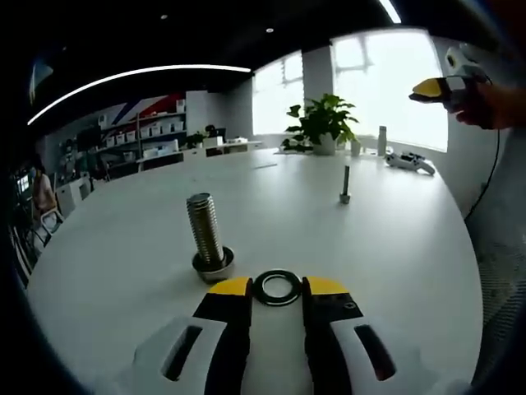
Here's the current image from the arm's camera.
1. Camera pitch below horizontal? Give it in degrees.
~20°.
